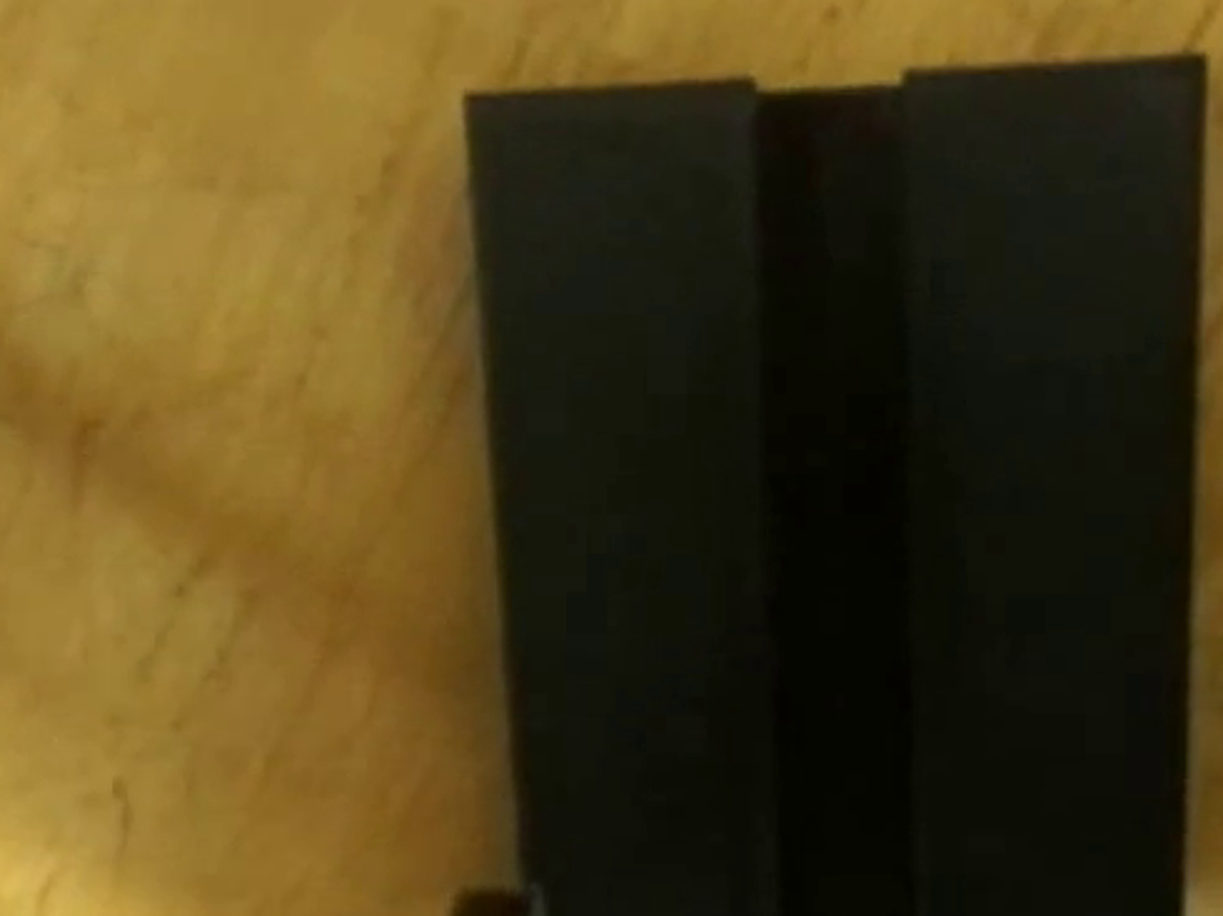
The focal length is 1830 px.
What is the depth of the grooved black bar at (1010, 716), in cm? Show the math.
Real size ≈ 2.5 cm
Edge pixels: (912, 716), (1186, 716)
Apparent size = 1186 − 912 = 274 px
Distance = focal length × real size ÷ apparent size = 1830 × 2.5 ÷ 274 = 16.7 cm
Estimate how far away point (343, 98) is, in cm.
17.4
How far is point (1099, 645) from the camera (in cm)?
16.7
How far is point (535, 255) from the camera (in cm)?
16.2
